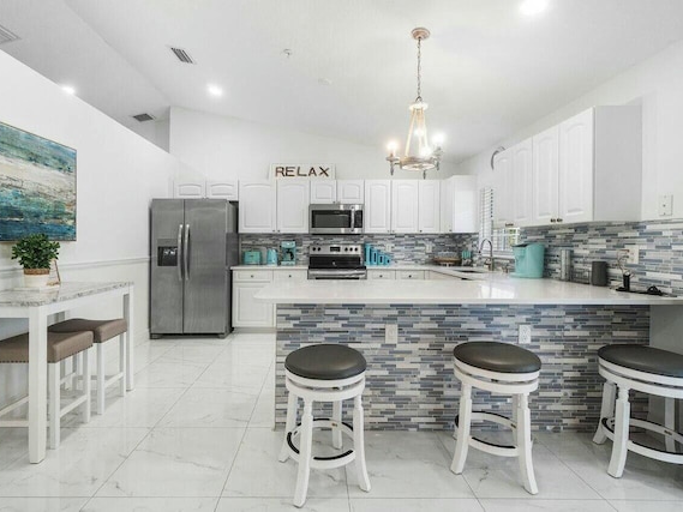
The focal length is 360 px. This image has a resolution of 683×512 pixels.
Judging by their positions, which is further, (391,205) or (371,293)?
(391,205)

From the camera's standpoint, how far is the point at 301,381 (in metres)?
1.71

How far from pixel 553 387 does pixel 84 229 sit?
3949 mm

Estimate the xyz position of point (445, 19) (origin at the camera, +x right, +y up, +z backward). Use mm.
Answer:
(687, 1566, -2417)

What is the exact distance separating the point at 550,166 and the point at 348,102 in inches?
88.3

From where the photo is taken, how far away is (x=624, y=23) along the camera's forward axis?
2160 mm

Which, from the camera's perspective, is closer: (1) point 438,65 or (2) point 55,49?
(1) point 438,65

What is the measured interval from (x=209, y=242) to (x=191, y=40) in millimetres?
2224

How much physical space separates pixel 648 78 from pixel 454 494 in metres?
2.82

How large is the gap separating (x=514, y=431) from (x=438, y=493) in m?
0.63

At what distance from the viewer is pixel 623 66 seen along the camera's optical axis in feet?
8.42

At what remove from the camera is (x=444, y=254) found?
18.2 feet

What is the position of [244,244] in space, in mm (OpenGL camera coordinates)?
(-1487, 180, -5421)

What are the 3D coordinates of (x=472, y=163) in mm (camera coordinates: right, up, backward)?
(1842, 1307, -5180)

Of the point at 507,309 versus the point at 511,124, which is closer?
the point at 507,309

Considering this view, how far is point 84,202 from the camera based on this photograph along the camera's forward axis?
3146 millimetres

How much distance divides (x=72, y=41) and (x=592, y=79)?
4793 mm

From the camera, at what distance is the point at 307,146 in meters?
5.56

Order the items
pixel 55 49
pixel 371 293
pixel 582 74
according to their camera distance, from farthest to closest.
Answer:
pixel 55 49 > pixel 582 74 > pixel 371 293

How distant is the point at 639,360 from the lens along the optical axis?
193 cm

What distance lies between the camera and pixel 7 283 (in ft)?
7.62

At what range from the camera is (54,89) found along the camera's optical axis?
2.78m

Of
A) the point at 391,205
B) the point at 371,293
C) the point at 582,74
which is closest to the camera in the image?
the point at 371,293
